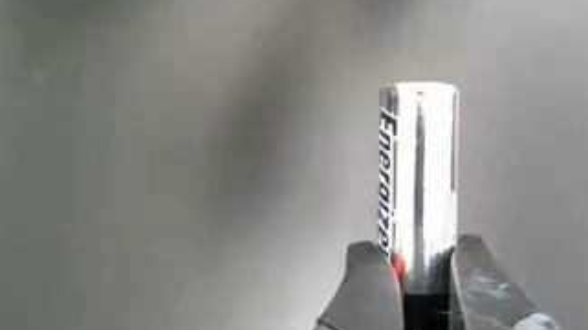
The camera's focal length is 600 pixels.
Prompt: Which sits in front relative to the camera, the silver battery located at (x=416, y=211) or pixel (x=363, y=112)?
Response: silver battery located at (x=416, y=211)

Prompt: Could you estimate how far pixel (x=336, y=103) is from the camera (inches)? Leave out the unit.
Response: 14.4

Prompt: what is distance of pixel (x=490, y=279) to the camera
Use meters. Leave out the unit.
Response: 0.086

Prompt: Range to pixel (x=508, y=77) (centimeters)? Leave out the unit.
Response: 41.9

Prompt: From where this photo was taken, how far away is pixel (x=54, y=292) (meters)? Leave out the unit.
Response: 0.272

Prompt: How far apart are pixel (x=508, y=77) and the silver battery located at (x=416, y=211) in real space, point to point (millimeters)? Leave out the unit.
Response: 352

